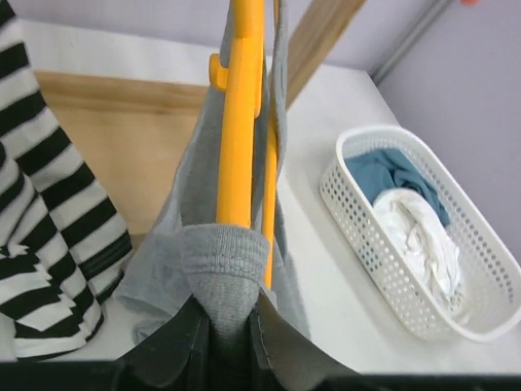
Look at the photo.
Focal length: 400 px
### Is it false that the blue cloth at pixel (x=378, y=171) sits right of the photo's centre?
No

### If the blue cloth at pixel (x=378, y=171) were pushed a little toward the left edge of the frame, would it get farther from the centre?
No

